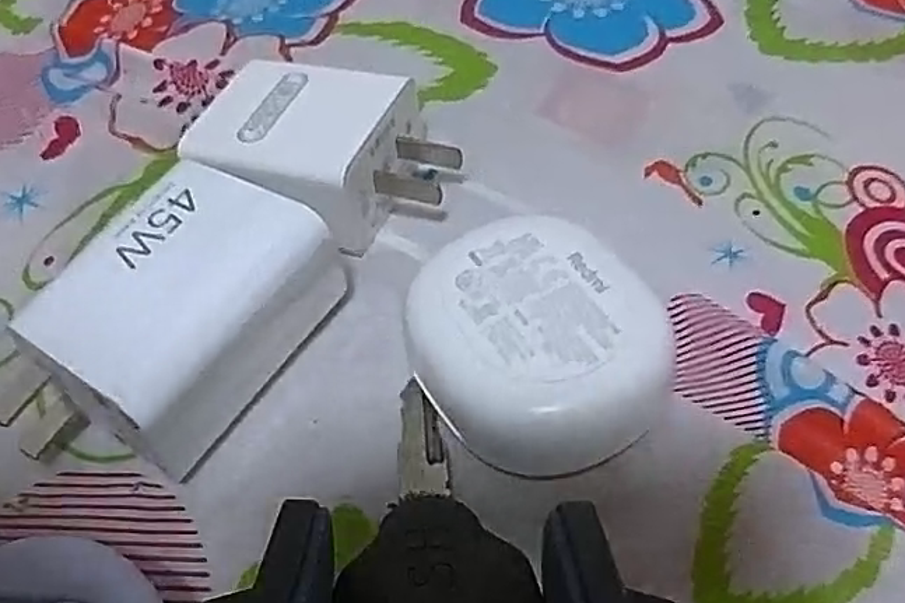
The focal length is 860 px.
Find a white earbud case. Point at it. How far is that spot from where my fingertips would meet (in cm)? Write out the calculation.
Where the fingertips would meet: at (443, 548), depth ~ 12.9 cm
White earbud case: at (537, 340), depth ~ 15.0 cm
Forward = object depth - fingertip depth = 15.0 - 12.9 = 2.1 cm
Right of the fingertips ~ 1.7 cm
Down from the fingertips ~ -3.1 cm
Total distance = sqrt(forward**2 + right**2 + down**2) = sqrt(2.1**2 + 1.7**2 + (-3.1)**2) = 4.1 cm
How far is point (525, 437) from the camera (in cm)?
14.5
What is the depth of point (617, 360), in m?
0.15
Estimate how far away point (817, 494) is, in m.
0.14
